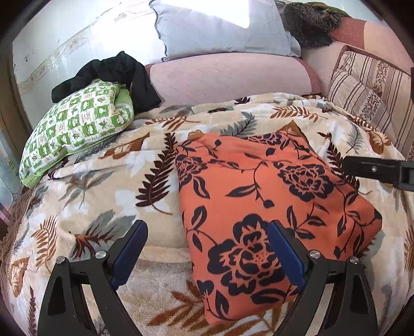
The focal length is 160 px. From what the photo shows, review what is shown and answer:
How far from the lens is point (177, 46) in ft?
1.515

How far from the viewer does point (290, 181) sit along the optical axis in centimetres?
17.8

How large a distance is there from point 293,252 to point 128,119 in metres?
0.462

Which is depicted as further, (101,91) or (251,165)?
(101,91)

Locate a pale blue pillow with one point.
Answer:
(220, 29)

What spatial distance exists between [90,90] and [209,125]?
0.402 m

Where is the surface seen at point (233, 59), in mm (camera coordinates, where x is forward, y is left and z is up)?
(459, -99, 439)

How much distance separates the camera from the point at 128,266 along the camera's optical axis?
0.073 m

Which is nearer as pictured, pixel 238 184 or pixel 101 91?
pixel 238 184

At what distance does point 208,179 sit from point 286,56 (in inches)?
28.43

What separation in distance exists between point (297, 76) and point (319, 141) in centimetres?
36.8

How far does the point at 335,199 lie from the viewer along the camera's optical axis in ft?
0.483

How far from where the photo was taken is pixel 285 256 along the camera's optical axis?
0.256ft

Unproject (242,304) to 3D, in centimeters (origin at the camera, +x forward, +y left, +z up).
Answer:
(9.1, -2.8, -9.7)

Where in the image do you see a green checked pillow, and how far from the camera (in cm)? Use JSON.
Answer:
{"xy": [75, 126], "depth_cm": 31.5}

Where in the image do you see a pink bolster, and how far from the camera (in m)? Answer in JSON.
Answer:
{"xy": [228, 75], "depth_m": 0.458}

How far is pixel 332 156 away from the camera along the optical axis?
0.899 ft

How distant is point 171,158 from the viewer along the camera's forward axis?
320mm

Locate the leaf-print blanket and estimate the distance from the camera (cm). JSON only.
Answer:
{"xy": [98, 186], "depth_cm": 28.8}

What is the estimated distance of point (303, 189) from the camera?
0.170 metres

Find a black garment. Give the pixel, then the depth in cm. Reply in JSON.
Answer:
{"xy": [119, 72], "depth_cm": 41.1}

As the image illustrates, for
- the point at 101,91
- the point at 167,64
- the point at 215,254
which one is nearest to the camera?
the point at 215,254
